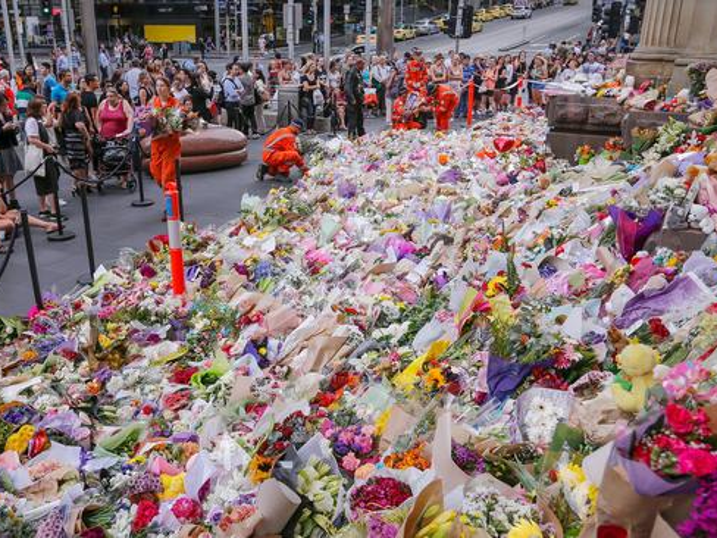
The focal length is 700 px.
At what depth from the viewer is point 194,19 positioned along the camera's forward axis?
49.7 m

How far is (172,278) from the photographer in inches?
233

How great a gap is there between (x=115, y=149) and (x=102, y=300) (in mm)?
5410

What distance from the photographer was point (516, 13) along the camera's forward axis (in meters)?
61.3

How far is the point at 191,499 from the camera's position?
121 inches

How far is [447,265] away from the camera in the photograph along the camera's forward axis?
551 centimetres

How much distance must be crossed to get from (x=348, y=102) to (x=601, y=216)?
10.3m

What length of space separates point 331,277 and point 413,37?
47875 millimetres

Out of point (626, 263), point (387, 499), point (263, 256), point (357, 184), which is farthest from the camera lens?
point (357, 184)

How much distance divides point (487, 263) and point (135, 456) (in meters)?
2.67

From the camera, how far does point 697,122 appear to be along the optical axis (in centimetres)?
650

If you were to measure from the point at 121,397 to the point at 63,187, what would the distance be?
25.3 ft

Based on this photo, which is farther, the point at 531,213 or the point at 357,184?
the point at 357,184

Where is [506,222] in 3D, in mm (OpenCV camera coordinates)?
(1281, -403, 6181)

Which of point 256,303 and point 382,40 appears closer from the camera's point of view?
point 256,303

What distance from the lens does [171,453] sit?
351 centimetres

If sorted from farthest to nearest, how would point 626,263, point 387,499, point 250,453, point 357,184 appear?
point 357,184 > point 626,263 > point 250,453 > point 387,499

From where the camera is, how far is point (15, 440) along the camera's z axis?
3.66 metres

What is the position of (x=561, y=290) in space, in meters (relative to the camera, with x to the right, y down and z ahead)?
(1.24, 0.13, 4.34)

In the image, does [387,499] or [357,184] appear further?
[357,184]

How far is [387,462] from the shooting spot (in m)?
2.81

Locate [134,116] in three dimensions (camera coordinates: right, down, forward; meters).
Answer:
(-3.72, -2.53, 11.42)

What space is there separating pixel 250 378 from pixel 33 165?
6.36 m
